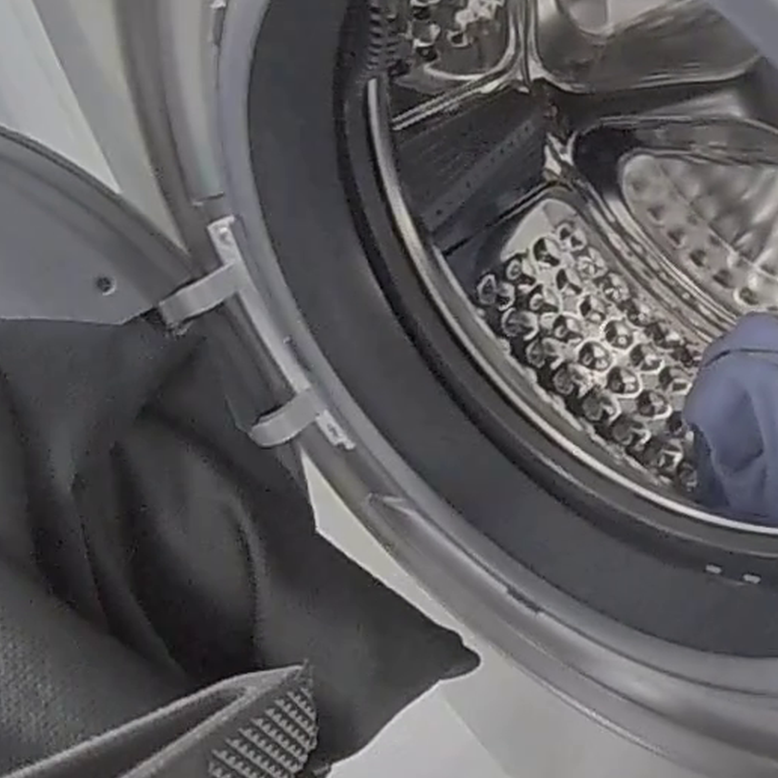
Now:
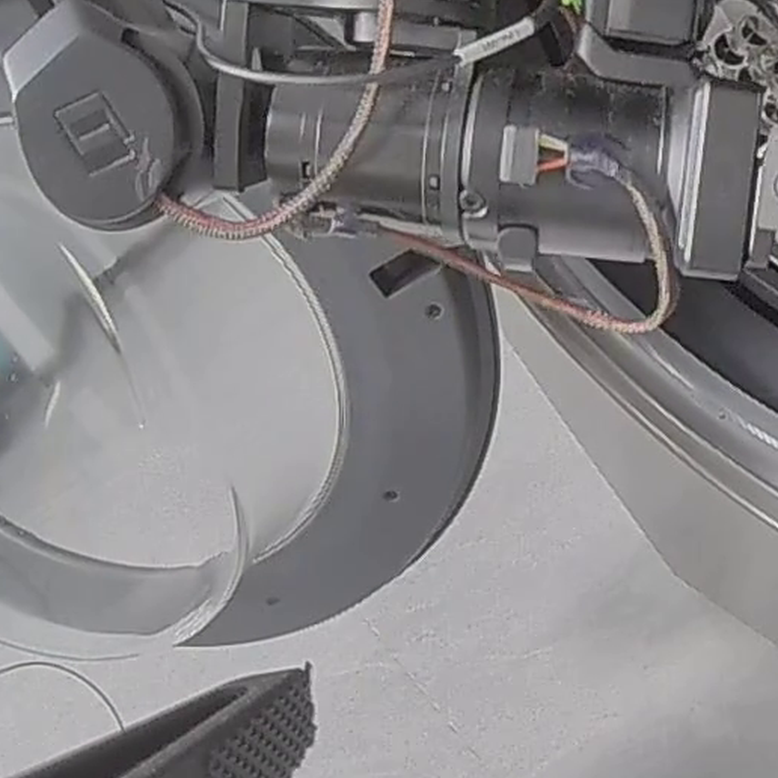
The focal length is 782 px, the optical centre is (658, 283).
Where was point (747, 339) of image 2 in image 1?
[553, 534]
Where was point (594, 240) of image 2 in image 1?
moved
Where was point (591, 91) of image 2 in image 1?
moved
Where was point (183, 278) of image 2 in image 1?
hidden
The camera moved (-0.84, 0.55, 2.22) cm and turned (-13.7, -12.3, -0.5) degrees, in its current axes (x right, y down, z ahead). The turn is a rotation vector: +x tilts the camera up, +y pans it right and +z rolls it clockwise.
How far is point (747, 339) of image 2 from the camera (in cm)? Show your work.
Match in image 1: (553, 534)
Lens distortion: too large to triangulate
Depth by eye ≈ 36.2 cm
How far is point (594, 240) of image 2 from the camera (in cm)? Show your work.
Match in image 1: it moved, so can't triangulate
Depth by eye ≈ 21.7 cm
